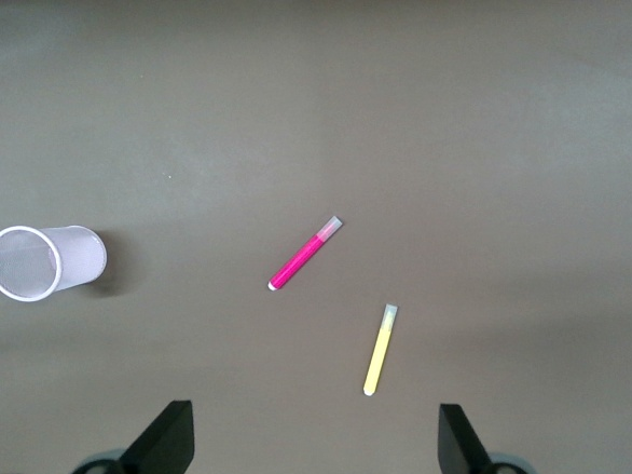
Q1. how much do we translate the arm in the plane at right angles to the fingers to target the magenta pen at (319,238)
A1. 2.3 cm left and 4.3 cm up

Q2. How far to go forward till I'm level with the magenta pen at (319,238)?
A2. Roughly 41.0 cm

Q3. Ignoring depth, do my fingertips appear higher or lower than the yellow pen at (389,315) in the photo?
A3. Lower

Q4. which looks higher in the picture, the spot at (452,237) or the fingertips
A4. The spot at (452,237)

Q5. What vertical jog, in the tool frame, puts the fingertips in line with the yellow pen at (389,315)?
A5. 6.4 cm down

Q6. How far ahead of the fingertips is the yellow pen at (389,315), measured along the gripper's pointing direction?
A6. Roughly 41.0 cm

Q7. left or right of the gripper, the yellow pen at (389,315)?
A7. Right

